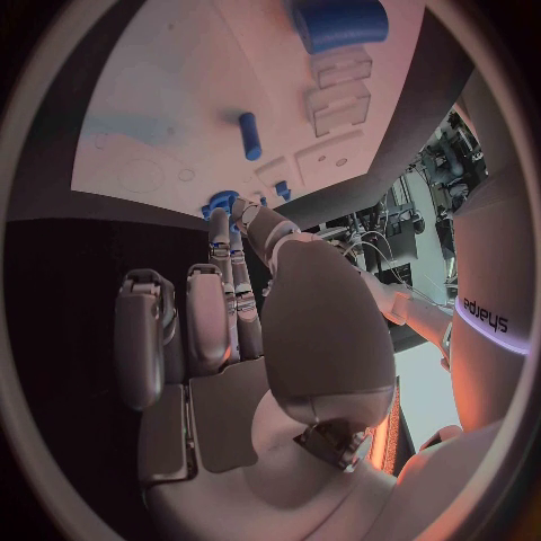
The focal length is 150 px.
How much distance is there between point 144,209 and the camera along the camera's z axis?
0.660 feet

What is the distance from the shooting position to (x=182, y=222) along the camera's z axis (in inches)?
12.19

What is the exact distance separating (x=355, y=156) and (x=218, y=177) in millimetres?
247

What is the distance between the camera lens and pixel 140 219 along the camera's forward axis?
0.717ft

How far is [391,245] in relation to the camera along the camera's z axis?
1219mm

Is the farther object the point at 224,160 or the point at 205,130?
the point at 224,160

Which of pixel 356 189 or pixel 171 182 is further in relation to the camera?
pixel 356 189

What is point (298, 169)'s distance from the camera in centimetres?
23.9

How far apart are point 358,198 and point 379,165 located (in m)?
0.227

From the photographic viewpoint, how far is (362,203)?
1.771 feet

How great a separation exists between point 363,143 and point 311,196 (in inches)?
7.64

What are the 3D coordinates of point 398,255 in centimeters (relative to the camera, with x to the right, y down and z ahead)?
(133.8, -12.1, 118.8)

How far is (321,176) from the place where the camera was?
0.275 metres

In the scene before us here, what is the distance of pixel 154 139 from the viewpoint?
4.24 inches

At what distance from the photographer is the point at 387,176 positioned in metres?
0.327

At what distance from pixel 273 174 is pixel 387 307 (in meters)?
0.489

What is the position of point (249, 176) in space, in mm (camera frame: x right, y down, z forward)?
(-28, -124, 230)

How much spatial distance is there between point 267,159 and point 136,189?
0.642 feet

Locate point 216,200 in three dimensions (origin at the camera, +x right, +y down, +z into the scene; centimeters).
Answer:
(-8.8, -9.9, 24.8)

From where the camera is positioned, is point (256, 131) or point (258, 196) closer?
point (256, 131)

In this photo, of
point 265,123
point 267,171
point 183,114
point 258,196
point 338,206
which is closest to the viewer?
point 183,114

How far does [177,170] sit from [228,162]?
70mm

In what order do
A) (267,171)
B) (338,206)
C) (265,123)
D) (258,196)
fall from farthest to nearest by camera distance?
1. (338,206)
2. (258,196)
3. (267,171)
4. (265,123)
